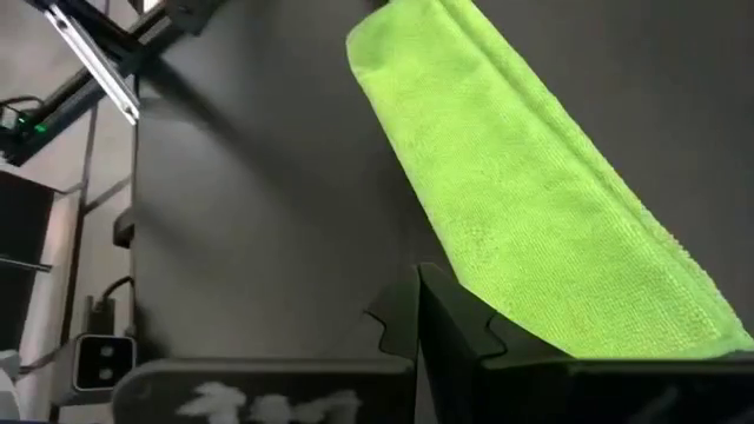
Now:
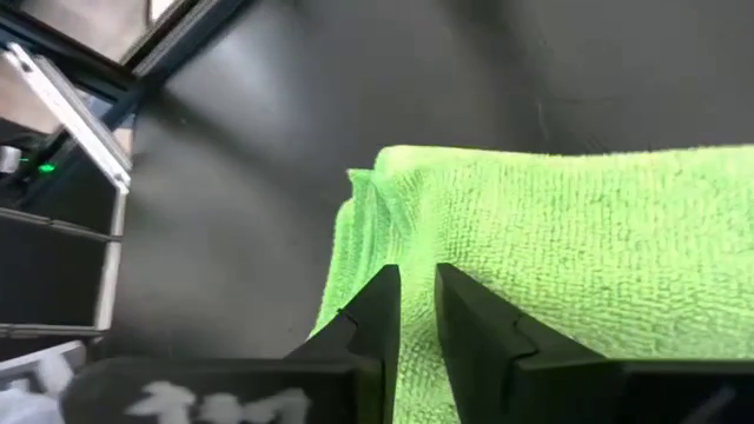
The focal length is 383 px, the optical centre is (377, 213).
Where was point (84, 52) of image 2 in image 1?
[103, 19]
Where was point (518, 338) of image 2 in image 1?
on the gripper
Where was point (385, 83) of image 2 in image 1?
[333, 17]
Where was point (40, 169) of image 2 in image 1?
[36, 128]
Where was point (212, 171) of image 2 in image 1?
[215, 87]
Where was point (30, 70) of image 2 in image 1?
[65, 26]
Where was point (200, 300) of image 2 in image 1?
[213, 157]
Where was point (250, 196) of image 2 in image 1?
[247, 92]
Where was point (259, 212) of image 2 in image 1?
[254, 98]
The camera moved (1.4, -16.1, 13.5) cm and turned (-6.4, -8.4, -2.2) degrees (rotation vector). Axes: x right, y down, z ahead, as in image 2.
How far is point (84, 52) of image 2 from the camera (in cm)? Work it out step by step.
In image 1: (103, 19)
Lens distortion: small
Corrected for the turn = (103, 19) rotated by (6.4, 8.4, 2.2) degrees = (174, -27)
Disparity in x = 174 − 84 = 90 px
Pixels from centre = 174 − 377 = -203 px
Depth = (focal length × move right − pixels from centre × move ahead) / disparity = (383 × 1.4 − (-203) × 13.5) / 90 = (536.2 − (-2740.5)) / 90 = 3276.7 / 90 = 36.4 cm
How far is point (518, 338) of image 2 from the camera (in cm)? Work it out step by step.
In image 1: it moves with the camera, so can't triangulate
Estimated depth ≈ 6.3 cm
